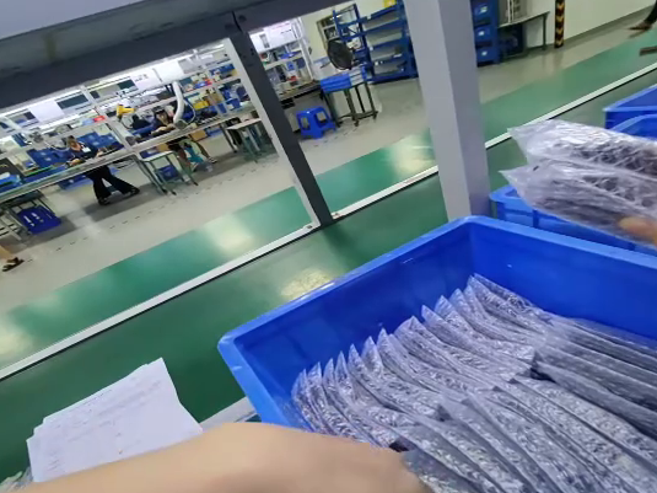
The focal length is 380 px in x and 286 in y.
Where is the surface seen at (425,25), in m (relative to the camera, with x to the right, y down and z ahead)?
(0.089, -0.274, 0.390)

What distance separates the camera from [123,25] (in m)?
0.52

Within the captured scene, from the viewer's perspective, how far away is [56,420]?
54.2cm

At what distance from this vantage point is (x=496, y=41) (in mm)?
6329

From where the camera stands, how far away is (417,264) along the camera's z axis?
467 mm

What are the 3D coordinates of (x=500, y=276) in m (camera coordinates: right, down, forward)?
(0.207, 0.050, 0.492)

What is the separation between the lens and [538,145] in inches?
7.20

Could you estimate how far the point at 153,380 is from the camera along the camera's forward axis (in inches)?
22.21

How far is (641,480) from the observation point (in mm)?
271

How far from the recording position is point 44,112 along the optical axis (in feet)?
15.46

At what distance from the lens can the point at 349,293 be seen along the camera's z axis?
434mm
